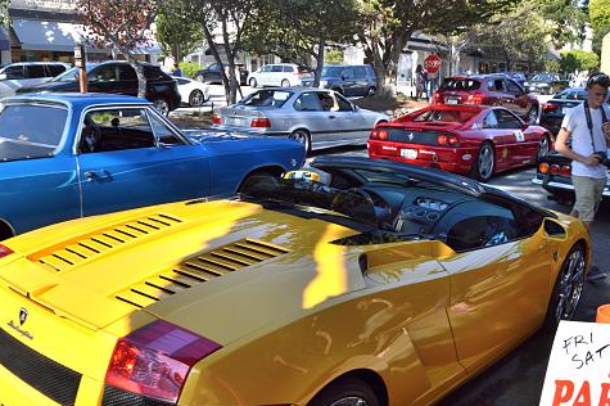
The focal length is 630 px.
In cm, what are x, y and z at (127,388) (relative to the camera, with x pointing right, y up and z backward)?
(-59, -62, -211)

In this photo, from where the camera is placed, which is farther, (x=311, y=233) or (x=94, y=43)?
(x=94, y=43)

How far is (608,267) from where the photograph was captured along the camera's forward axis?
242 inches

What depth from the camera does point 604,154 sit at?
16.9 feet

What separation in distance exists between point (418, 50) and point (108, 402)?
52929 mm

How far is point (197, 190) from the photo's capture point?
636cm

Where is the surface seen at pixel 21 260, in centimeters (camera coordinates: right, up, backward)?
(-128, -26, -291)

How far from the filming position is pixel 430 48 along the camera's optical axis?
51.4 metres

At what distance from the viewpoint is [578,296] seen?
188 inches

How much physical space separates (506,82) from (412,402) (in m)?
19.3

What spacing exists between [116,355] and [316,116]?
37.2ft

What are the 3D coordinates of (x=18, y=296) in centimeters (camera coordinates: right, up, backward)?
(-117, -38, -262)

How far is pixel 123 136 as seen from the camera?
6.46m

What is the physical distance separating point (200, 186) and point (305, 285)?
158 inches

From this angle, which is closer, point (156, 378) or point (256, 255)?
point (156, 378)

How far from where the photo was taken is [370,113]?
14.6 meters

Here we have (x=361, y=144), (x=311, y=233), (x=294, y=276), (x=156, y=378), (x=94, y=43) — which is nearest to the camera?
(x=156, y=378)

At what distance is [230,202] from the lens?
3.80m

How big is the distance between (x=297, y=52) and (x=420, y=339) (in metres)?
24.9

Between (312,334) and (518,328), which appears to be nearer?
(312,334)

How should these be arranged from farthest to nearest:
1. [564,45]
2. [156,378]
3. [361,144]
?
[564,45] > [361,144] > [156,378]

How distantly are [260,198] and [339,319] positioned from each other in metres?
1.58

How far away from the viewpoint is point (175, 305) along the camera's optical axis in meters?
2.36
